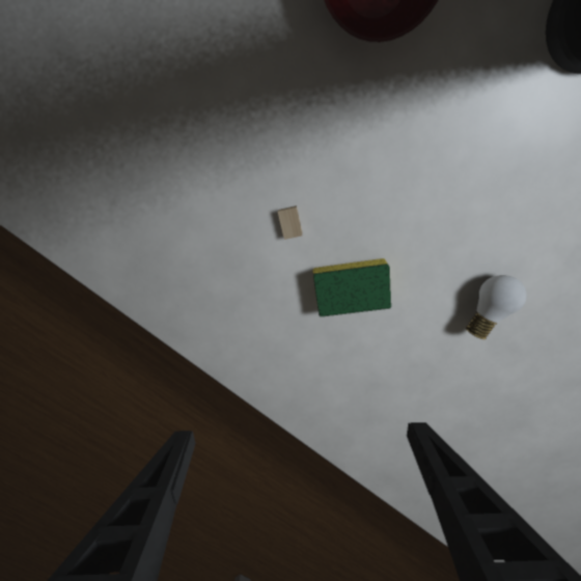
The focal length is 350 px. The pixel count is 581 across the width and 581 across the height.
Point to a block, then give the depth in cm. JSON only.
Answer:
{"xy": [289, 222], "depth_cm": 38.1}

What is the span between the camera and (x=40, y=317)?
118.7 cm

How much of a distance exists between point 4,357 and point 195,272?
4.198 ft

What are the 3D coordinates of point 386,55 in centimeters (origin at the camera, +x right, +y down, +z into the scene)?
(9.0, -22.0, 32.4)

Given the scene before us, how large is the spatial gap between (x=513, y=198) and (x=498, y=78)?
0.392ft

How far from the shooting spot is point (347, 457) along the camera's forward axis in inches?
21.40

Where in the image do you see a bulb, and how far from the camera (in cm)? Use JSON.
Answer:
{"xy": [496, 304], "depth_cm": 38.1}

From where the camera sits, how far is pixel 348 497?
4.978ft

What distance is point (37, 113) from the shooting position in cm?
35.4

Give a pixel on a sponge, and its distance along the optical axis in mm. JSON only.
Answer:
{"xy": [353, 287], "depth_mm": 396}

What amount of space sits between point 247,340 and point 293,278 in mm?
109

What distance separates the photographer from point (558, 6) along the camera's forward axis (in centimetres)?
29.4

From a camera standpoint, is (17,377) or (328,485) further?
(328,485)

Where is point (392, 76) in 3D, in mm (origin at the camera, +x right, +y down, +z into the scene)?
(98, -205, 330)

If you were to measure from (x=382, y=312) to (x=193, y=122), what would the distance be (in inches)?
11.98

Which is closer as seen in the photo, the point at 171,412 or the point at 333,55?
the point at 333,55

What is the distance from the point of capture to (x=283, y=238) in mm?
400

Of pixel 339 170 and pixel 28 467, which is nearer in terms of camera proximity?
pixel 339 170

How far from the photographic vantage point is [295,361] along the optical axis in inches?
18.56

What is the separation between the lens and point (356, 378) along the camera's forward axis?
479 mm
